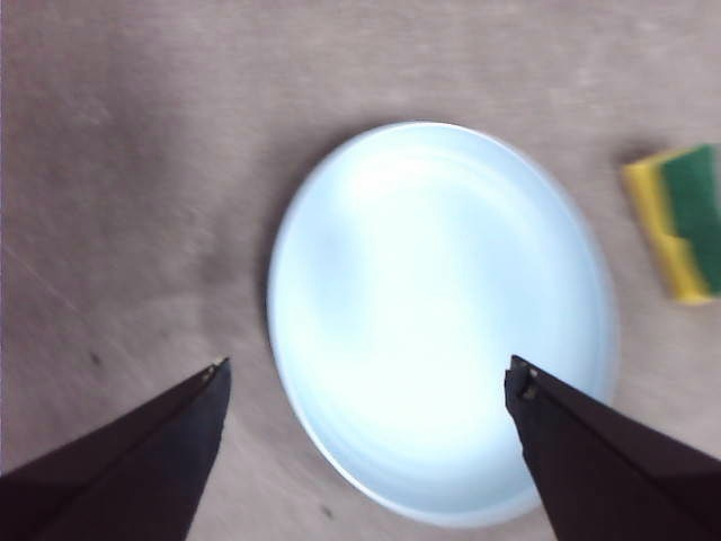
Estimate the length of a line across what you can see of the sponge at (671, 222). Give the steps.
Real size ~ 10.3 cm
Opposite edges: (671, 151), (671, 295)
Size in the image = 295 - 151 = 144 px
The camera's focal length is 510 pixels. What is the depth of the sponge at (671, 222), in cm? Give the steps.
Depth = focal length * real size / size in the image = 510 * 10.3 / 144 = 36.5 cm
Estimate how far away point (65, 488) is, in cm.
7.1
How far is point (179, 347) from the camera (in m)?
0.237
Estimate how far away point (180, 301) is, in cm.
24.1
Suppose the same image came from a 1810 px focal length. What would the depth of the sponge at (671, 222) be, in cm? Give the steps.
Depth = focal length * real size / size in the image = 1810 * 10.3 / 144 = 129.5 cm
